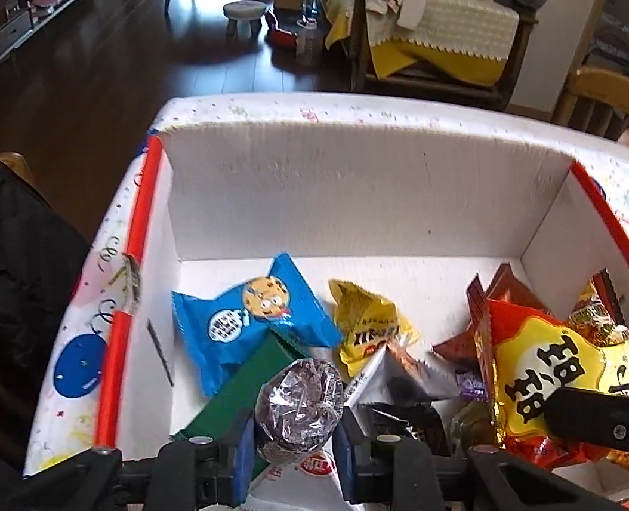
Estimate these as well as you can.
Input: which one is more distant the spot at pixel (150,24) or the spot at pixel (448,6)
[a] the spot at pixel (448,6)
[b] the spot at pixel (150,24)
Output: b
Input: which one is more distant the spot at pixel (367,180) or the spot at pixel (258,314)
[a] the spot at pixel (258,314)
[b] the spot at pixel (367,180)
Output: b
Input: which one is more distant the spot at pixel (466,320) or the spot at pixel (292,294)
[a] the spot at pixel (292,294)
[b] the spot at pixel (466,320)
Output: b
